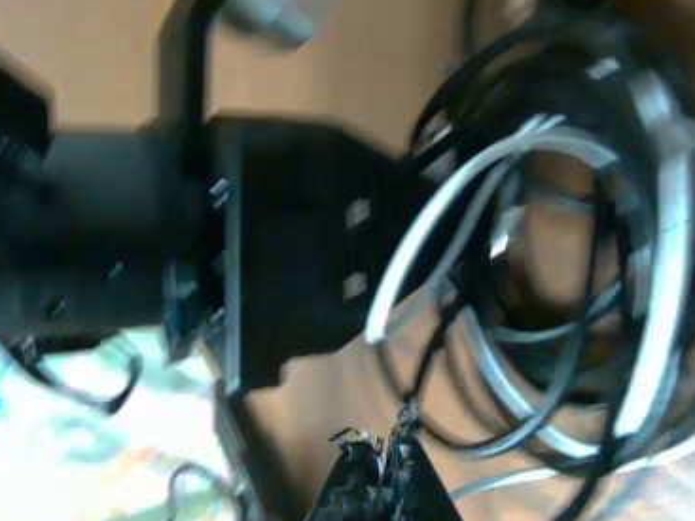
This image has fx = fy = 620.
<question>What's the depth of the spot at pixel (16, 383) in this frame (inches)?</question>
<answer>35.7 inches</answer>
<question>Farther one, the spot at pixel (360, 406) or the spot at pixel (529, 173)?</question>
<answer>The spot at pixel (360, 406)</answer>
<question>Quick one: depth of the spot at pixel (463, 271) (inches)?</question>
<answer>8.1 inches</answer>
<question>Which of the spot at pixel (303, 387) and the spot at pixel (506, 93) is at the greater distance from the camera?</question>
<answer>The spot at pixel (303, 387)</answer>
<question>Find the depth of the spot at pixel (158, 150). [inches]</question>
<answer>6.3 inches</answer>
